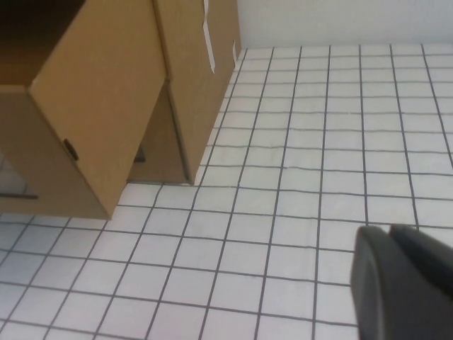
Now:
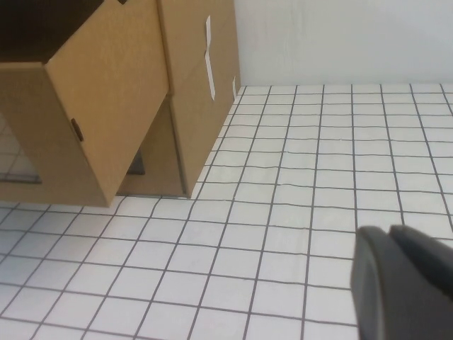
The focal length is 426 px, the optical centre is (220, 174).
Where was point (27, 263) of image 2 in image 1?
[30, 259]
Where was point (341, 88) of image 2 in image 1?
[348, 50]
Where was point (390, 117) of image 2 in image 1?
[400, 85]
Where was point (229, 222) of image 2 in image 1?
[235, 211]
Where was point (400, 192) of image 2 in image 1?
[412, 175]
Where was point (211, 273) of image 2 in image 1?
[219, 270]
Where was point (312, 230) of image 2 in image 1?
[321, 220]
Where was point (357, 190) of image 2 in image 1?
[367, 173]
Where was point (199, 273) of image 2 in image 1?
[207, 269]
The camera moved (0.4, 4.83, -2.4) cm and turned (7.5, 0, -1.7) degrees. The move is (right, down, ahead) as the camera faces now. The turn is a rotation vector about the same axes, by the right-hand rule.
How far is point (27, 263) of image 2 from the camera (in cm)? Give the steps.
In image 1: (30, 259)
Lens distortion: small
With the camera's turn undone = (30, 259) rotated by (-7.5, 0, 1.7) degrees = (20, 313)
Shift in y = 313 - 263 = 50 px
Pixels from centre = 313 - 174 = 139 px
Depth = (focal length * move down - pixels from centre * move ahead) / shift = (426 * 4.83 - 139 * (-2.4)) / 50 = (2057.58 - (-333.6)) / 50 = 2391.18 / 50 = 47.8 cm
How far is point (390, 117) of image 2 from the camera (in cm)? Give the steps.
In image 1: (400, 85)
Lens distortion: small
With the camera's turn undone = (400, 85) rotated by (-7.5, 0, 1.7) degrees = (399, 147)
Shift in y = 147 - 117 = 30 px
Pixels from centre = 147 - 174 = -27 px
Depth = (focal length * move down - pixels from centre * move ahead) / shift = (426 * 4.83 - (-27) * (-2.4)) / 30 = (2057.58 - 64.8) / 30 = 1992.78 / 30 = 66.4 cm
